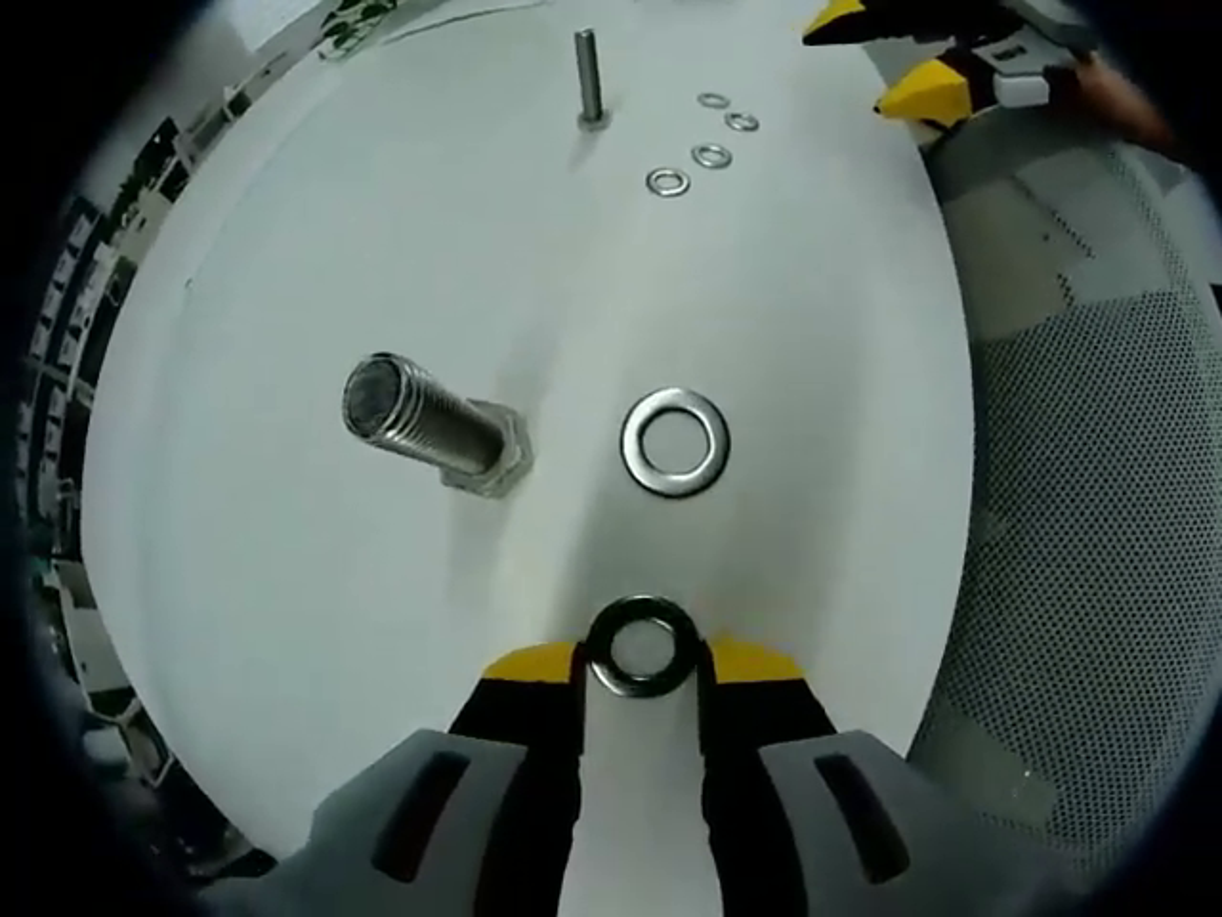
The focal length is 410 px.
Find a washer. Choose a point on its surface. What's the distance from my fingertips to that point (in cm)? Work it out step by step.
Where the fingertips would meet: pixel (627, 620), depth ≈ 12.4 cm
Washer: pixel (676, 486), depth ≈ 13.1 cm
Ahead = object depth - fingertip depth = 13.1 - 12.4 = 0.7 cm
Right of the fingertips ≈ 1.6 cm
Down from the fingertips ≈ -4.4 cm
Total distance = sqrt(ahead^2 + right^2 + down^2) = sqrt(0.7^2 + 1.6^2 + (-4.4)^2) = 4.7 cm
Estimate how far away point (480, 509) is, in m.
0.131
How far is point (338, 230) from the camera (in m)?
0.154
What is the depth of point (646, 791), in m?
0.116
